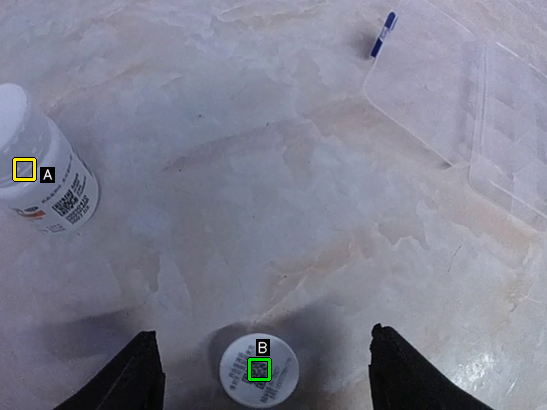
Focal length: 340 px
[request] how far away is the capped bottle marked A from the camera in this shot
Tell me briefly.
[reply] Roughly 3.3 inches.
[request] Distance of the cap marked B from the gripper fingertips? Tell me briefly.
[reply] Approximately 0.4 inches.
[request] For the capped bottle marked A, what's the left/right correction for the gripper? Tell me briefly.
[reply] 2.8 inches to the left.
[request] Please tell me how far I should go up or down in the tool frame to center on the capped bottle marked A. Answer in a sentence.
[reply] I'd say 2.1 inches up.
